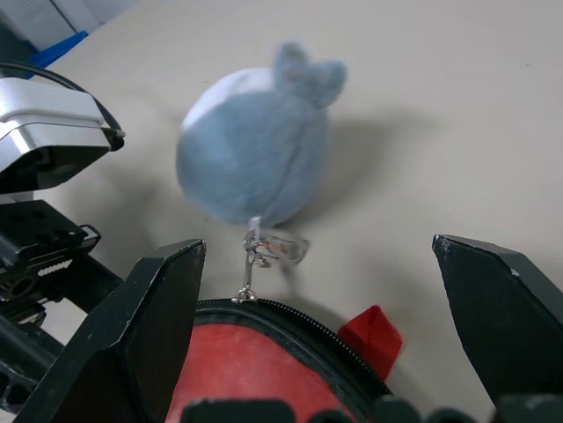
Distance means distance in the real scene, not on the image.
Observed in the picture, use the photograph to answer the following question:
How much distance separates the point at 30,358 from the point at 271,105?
0.136 m

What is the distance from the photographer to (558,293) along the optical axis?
0.217 feet

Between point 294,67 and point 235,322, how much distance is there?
117 mm

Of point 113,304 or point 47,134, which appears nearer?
point 113,304

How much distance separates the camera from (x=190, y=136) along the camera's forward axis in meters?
0.163

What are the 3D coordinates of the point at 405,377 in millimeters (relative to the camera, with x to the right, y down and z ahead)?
(51, 66, 136)

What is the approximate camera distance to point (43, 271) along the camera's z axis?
0.546 ft

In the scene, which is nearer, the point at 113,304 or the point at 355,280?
the point at 113,304

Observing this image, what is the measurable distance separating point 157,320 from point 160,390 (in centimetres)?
1.4

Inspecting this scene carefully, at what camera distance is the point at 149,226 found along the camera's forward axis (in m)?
0.240

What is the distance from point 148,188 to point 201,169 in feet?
0.379

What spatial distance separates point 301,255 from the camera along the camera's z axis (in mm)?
185

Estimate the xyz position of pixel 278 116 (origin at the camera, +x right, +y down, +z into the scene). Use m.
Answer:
(0.001, -0.042, 0.154)

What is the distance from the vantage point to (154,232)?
23.5 centimetres

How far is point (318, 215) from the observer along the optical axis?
0.638 feet

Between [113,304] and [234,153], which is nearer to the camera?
[113,304]

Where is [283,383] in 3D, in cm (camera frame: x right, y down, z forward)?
(0.3, 6.9, 13.8)

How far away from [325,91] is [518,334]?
12.2cm

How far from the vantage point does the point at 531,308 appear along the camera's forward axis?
0.064 metres

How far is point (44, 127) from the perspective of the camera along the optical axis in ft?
0.439

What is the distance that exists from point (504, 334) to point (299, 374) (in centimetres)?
8.5
